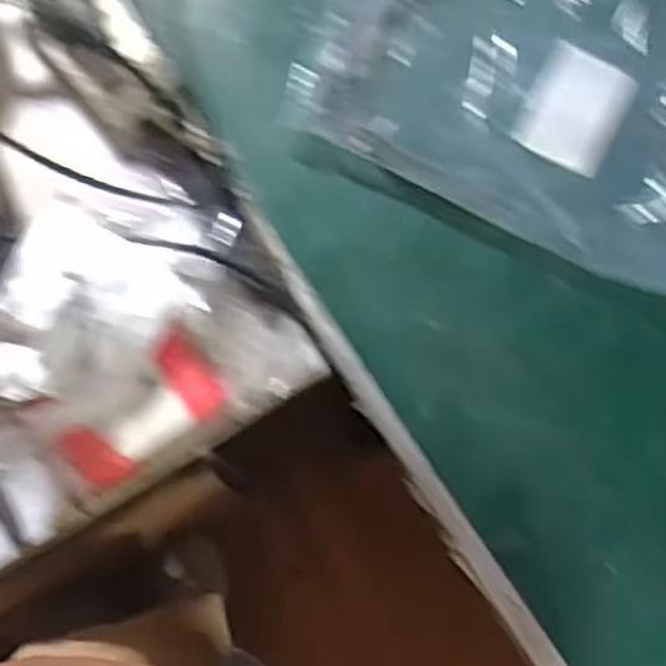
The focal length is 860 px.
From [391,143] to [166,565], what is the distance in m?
0.806

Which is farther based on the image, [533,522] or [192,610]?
[192,610]

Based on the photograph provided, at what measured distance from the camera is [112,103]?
550 mm

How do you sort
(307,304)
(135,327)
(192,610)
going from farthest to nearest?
(192,610), (307,304), (135,327)

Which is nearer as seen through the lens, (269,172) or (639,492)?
(639,492)

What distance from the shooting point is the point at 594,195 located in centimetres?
55.9

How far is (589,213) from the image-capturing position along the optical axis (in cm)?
55.3

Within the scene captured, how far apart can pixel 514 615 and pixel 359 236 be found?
252 mm

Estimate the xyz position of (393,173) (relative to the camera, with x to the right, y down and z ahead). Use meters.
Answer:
(0.040, -0.104, 0.566)

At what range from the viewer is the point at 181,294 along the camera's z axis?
0.506 meters

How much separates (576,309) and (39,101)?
37.8 centimetres

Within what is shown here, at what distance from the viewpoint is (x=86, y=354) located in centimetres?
47.9

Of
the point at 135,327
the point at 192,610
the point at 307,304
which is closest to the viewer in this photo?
the point at 135,327

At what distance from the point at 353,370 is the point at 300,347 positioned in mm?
36

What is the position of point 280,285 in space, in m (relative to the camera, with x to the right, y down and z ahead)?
(-0.032, -0.029, 0.538)

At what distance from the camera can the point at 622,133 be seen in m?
0.566

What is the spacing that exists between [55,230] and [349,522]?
2.781ft

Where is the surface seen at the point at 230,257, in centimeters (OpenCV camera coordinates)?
(-6.3, -4.6, 53.5)

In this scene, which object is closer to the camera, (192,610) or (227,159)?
(227,159)

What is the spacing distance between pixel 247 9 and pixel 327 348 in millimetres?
250

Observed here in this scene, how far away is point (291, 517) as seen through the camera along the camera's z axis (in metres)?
1.289

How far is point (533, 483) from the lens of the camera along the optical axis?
52.5cm

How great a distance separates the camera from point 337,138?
1.834 ft
